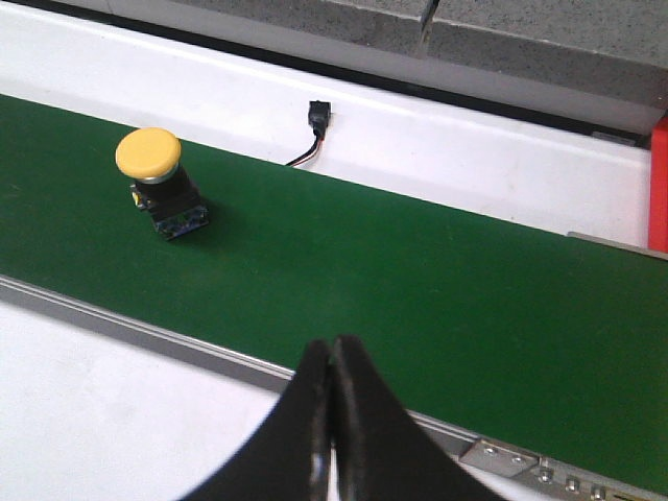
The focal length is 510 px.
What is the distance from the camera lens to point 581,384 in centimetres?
30.3

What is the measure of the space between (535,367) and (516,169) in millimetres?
219

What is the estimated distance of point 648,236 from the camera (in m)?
0.398

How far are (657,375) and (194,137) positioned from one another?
1.375ft

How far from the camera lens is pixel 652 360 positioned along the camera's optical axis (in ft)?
1.016

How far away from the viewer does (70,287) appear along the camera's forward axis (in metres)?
0.342

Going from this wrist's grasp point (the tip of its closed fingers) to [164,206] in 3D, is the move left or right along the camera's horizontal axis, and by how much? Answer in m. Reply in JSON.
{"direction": "left", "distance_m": 0.109}

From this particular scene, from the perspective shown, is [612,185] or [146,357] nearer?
[146,357]

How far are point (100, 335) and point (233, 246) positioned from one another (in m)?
0.136

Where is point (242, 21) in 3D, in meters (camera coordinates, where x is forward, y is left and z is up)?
(0.529, 0.090, 0.222)

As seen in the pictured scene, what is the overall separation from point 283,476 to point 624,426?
0.293 m

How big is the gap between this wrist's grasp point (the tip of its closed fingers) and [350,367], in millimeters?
21

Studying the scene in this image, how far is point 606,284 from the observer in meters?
0.335

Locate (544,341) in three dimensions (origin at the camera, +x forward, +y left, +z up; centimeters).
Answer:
(31.7, -13.1, -6.3)

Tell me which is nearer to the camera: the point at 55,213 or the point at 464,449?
the point at 464,449

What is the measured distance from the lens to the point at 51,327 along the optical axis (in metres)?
0.402

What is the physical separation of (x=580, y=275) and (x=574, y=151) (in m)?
0.185

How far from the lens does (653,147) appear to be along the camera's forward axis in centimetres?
44.3

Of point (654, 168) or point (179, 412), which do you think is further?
point (654, 168)

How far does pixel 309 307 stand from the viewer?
0.332 metres

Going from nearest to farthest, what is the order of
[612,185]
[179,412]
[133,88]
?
[179,412] < [612,185] < [133,88]

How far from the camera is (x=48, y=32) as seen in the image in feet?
1.932

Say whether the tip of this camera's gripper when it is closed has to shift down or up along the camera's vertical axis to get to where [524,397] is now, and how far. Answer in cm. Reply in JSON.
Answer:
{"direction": "down", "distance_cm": 6.0}

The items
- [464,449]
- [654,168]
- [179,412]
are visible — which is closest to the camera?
[464,449]

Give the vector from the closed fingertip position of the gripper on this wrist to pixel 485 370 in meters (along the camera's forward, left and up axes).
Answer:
(0.192, -0.090, -0.047)

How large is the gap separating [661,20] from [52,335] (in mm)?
555

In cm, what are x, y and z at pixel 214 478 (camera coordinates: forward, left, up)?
(6.5, 1.5, -3.0)
